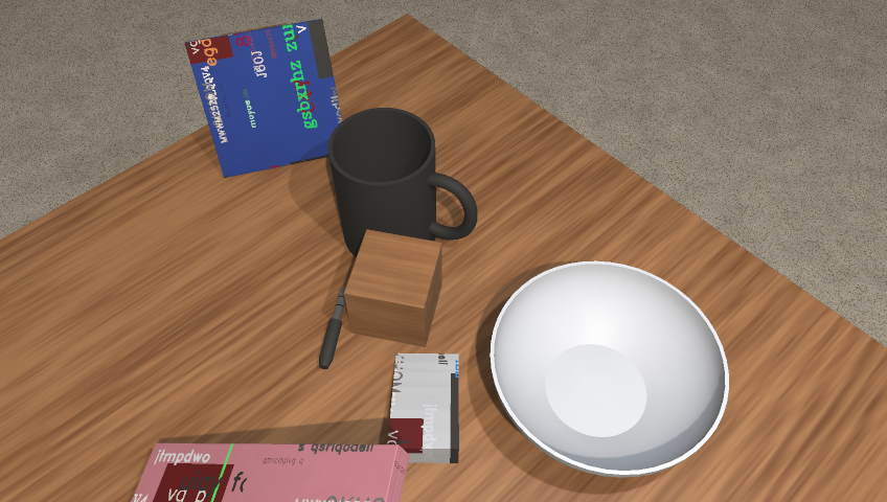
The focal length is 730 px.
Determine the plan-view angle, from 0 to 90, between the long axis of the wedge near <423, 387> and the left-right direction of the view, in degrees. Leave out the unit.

89

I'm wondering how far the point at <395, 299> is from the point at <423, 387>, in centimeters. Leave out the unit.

7

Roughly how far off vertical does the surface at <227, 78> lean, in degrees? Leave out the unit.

24

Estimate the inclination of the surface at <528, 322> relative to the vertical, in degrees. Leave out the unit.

43

